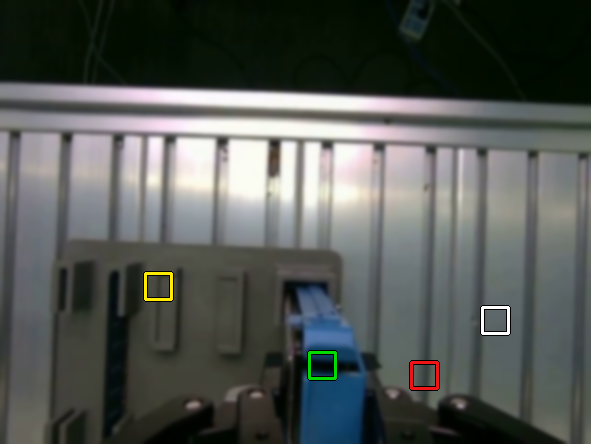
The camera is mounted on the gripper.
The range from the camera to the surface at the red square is 0.278 m.
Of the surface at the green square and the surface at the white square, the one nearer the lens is the surface at the green square.
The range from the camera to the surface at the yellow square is 0.259 m.
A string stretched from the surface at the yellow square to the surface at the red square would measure 0.209 m.
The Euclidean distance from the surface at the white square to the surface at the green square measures 0.205 m.
